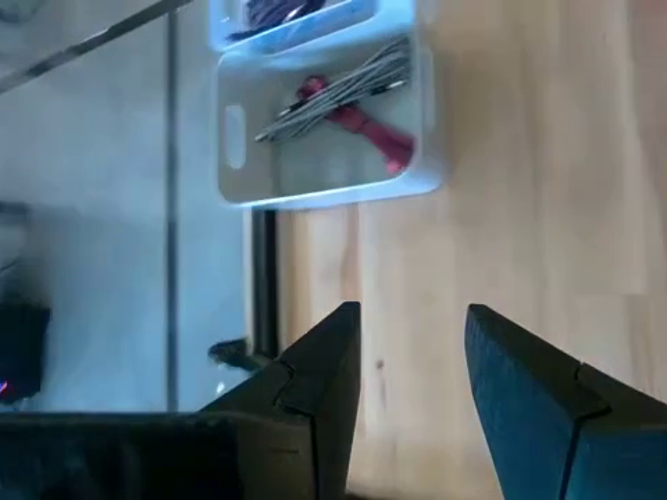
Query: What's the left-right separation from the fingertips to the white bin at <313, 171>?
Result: Left by 7.3 cm.
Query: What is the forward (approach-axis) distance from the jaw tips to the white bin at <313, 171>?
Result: 33.8 cm.
